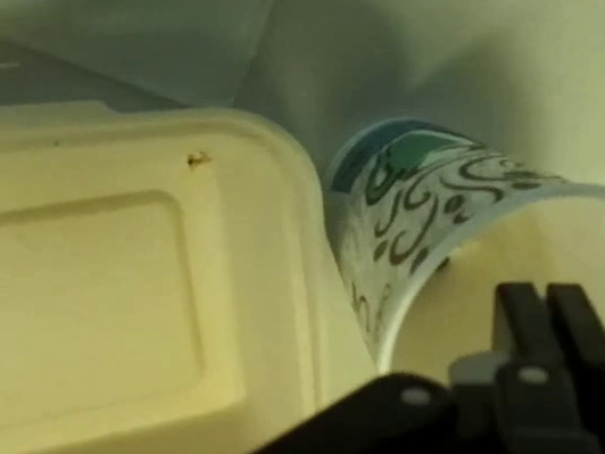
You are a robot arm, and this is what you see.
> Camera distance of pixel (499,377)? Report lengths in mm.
124 millimeters
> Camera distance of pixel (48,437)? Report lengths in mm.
309 millimeters
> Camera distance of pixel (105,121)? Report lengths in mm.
220 millimeters
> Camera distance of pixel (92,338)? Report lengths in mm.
297 millimeters
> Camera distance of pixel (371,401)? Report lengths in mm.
117 millimeters
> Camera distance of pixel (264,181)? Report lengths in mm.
253 millimeters
